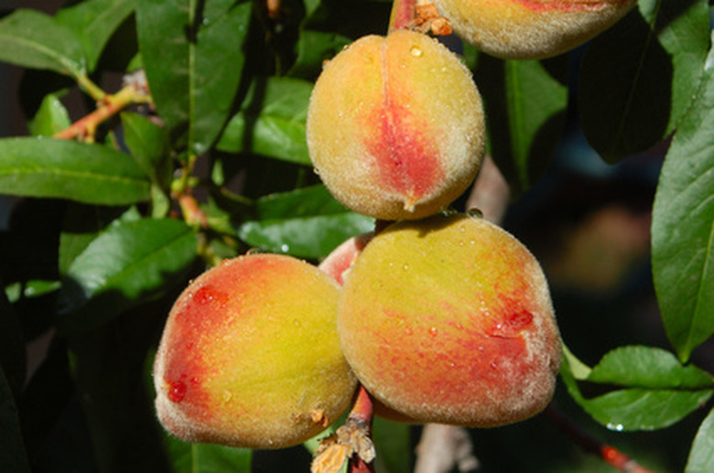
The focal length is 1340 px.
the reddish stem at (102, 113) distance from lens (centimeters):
49.2
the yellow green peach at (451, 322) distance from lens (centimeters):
36.5
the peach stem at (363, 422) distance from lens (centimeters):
38.2
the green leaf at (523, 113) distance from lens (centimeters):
48.8
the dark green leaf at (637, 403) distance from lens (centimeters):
45.8
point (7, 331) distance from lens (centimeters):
43.5
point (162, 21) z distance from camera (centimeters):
45.9
